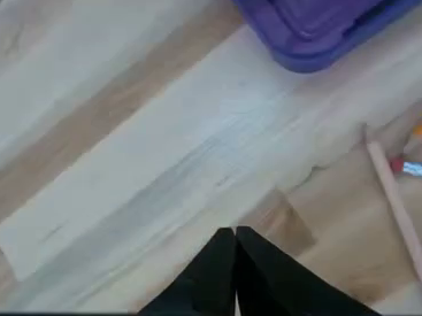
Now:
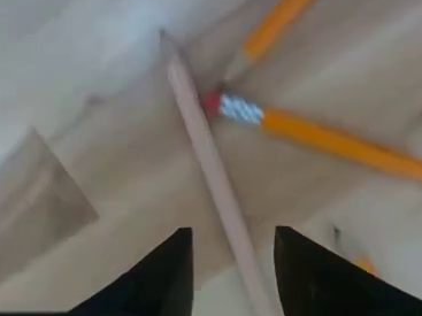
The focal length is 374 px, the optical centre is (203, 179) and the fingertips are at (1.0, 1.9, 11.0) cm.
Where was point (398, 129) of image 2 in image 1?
out of view
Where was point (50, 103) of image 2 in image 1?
[287, 171]
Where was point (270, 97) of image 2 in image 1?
out of view
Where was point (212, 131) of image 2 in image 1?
[398, 184]
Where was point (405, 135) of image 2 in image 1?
out of view
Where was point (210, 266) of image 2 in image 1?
[397, 282]
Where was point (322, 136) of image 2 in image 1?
out of view
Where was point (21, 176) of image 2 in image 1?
[265, 216]
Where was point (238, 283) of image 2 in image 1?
[420, 294]
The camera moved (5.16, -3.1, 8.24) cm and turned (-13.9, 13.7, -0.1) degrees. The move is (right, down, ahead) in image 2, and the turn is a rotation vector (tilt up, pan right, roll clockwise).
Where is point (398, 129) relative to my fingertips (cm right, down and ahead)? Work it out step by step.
Match in image 1: out of view, so can't triangulate
Depth ~ 13.2 cm
Right of the camera = (x - centre x) * depth / focal length = (398 - 203) * 13.2 / 374 = 6.9 cm
Down from the camera = (y - centre y) * depth / focal length = (129 - 179) * 13.2 / 374 = -1.8 cm
From the fingertips = (right, down, depth) - fingertips = (6.9, -1.8, 13.2) - (1.0, 1.9, 11.0) = (5.9, -3.7, 2.2) cm
Between the fingers? no
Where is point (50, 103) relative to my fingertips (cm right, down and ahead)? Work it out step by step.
Match in image 1: (287, 171)
Lens distortion: small
Without the rotation = (287, 171) rotated by (13.9, -13.7, 0.1) degrees = (197, 79)
Parallax in x = 197 - 50 = 147 px
Pixels from centre = 197 - 203 = -6 px
Depth = (focal length * move right - pixels from centre * move ahead) / parallax = (374 * 5.16 - (-6) * 8.24) / 147 = (1929.84 - (-49.44)) / 147 = 1979.28 / 147 = 13.5 cm
Right of the camera = (x - centre x) * depth / focal length = (50 - 203) * 13.5 / 374 = -5.5 cm
Down from the camera = (y - centre y) * depth / focal length = (103 - 179) * 13.5 / 374 = -2.7 cm
From the fingertips = (right, down, depth) - fingertips = (-5.5, -2.7, 13.5) - (1.0, 1.9, 11.0) = (-6.5, -4.6, 2.5) cm
Between the fingers? no
